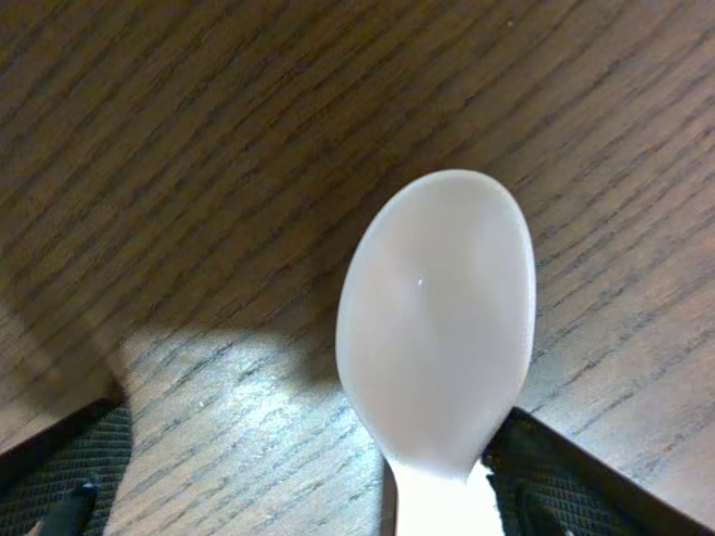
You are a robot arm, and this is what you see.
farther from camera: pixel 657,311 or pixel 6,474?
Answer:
pixel 657,311
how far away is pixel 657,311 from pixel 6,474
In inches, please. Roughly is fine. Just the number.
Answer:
4
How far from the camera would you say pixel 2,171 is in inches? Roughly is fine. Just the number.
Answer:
3
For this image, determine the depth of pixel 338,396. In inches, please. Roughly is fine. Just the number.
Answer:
4
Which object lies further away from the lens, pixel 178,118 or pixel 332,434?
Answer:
pixel 332,434
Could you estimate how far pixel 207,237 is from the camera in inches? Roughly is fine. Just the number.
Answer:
3
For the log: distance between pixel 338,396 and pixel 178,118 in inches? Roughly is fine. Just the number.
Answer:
2
